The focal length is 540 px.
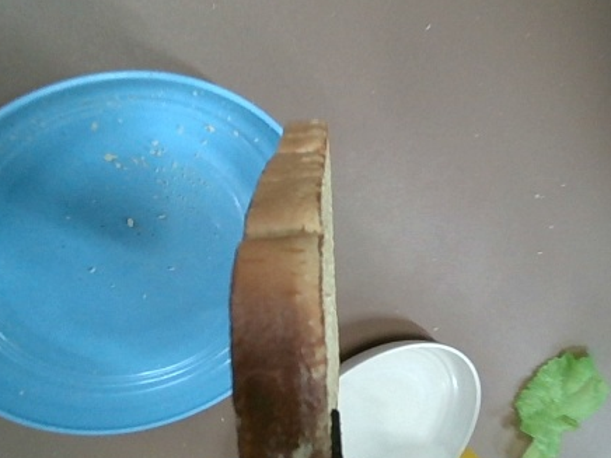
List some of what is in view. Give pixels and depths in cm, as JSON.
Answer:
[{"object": "slice", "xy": [285, 356], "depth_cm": 9.8}]

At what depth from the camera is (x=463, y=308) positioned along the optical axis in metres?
0.450

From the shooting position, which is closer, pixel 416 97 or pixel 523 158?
pixel 416 97

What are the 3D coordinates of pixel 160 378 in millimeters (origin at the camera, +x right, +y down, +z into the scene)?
(-88, 91, 333)

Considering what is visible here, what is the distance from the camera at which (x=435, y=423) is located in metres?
0.484

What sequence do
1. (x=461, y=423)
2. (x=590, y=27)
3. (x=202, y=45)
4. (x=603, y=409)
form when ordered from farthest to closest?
(x=603, y=409)
(x=461, y=423)
(x=590, y=27)
(x=202, y=45)

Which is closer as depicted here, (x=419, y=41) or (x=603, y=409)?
(x=419, y=41)

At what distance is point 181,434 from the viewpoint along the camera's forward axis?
37.1 centimetres

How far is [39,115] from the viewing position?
0.245m

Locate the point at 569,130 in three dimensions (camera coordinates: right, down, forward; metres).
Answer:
(0.210, -0.078, 0.420)

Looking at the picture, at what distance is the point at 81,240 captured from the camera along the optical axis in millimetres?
283

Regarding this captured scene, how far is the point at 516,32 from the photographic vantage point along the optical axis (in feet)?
1.175

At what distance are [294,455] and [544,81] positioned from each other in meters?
0.368

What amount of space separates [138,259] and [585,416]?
1.885 ft

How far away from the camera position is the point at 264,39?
0.288 meters

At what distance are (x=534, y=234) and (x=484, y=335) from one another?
0.101 meters

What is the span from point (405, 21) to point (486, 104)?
0.093m

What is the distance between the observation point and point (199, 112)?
0.280 meters
